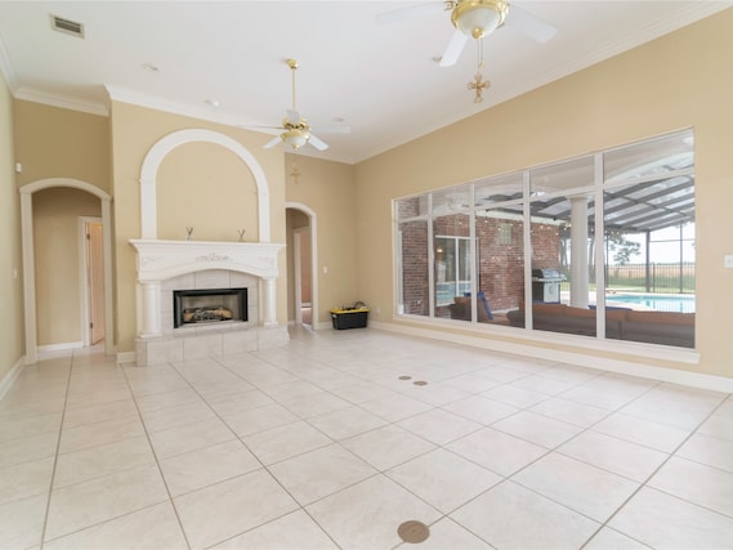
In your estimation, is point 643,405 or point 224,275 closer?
point 643,405

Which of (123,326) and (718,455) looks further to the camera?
(123,326)

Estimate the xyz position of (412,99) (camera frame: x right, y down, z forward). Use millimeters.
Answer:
(710, -2647, 5576)

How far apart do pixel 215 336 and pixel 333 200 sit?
156 inches

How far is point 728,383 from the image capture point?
3.43 metres

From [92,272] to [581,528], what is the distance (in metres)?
7.91

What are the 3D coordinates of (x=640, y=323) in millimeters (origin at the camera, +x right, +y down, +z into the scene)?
(3172, 564, 4153)

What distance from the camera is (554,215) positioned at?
4.96m

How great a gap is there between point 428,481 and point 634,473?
127 centimetres

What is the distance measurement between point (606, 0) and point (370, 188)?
5.20 m

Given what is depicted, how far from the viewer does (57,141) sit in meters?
5.62

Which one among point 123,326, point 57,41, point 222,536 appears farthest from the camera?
point 123,326

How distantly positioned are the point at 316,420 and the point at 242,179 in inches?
182

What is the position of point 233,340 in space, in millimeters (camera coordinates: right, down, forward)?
(-2058, 1024, 5880)

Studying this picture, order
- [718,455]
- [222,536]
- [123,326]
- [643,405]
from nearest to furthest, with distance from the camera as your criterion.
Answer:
[222,536] < [718,455] < [643,405] < [123,326]

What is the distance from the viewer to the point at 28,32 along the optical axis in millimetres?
4112

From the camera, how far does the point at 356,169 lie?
853 centimetres

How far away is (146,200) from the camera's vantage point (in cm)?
556

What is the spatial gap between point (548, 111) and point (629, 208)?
1.63 m

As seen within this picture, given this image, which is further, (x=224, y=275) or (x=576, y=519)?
(x=224, y=275)

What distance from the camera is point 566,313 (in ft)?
15.7

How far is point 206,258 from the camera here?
228 inches

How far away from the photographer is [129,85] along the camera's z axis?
205 inches
